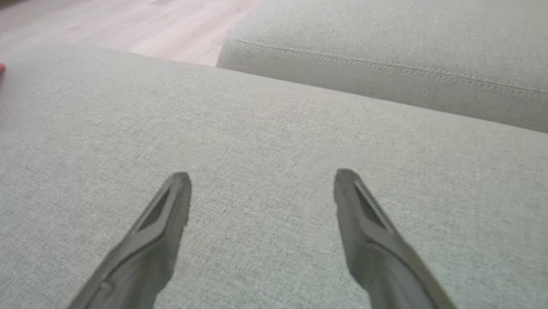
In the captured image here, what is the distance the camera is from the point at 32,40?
146.3cm

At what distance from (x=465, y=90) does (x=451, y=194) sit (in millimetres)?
271

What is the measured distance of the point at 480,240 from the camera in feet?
0.652

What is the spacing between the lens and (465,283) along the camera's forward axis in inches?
7.04

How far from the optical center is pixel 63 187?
0.791 ft

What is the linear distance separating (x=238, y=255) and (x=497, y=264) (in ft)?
0.443

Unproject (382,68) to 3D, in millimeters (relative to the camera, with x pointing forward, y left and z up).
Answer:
(478, -144, 114)

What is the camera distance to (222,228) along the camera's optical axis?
0.684 ft

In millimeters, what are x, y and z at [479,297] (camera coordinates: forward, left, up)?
(173, -98, -68)

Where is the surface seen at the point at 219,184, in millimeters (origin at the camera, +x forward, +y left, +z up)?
(237, 37, -20)

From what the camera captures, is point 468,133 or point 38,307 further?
point 468,133

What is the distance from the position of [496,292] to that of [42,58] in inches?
20.52

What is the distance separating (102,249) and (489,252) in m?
0.213

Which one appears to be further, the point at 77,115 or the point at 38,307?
the point at 77,115

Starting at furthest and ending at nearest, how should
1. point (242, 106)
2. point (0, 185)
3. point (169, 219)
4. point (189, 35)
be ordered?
point (189, 35), point (242, 106), point (0, 185), point (169, 219)

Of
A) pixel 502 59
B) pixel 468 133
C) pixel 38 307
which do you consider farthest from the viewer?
pixel 502 59

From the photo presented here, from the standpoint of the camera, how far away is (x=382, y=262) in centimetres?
7.9

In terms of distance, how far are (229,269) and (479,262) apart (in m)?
0.130

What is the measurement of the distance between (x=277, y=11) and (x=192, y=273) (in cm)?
49.5

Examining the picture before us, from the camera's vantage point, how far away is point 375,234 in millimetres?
84

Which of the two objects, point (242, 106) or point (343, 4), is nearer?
point (242, 106)

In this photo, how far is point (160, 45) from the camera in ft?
4.484

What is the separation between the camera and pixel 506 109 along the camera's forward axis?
0.432 m
